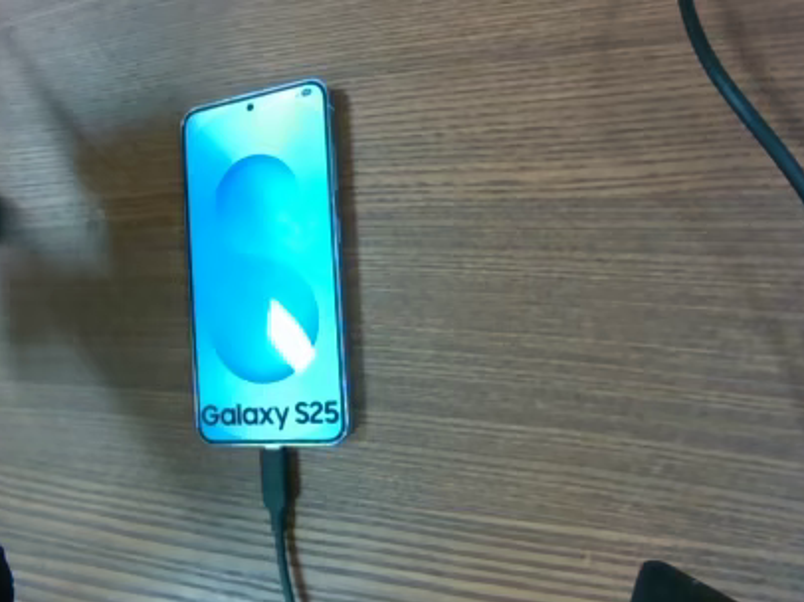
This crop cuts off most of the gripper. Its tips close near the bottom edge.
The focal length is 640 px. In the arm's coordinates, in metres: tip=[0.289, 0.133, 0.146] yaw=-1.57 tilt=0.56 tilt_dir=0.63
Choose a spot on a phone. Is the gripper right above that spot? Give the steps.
Phone: at (258, 151)
Where the gripper would land: (467, 454)
Gap right in the image: about -0.085 m
Gap up in the image: about 0.122 m
Image right, in the arm's axes = (cos(yaw), sin(yaw)) = (cos(-1.57), sin(-1.57)) = (0.001, -1.000)
Image up, in the arm's axes = (-sin(yaw), cos(yaw)) = (1.000, 0.001)
Move = gap right * image right + gap up * image up = -0.085 * (0.001, -1.000) + 0.122 * (1.000, 0.001) = (0.122, 0.085) m
Goal = tip + move = (0.289, 0.133) + (0.122, 0.085) = (0.411, 0.218) m
Distance to move = sqrt(0.122^2 + 0.085^2) = 0.149 m
Lined up (within 0.02 m)? 0.149 >= 0.02, so no
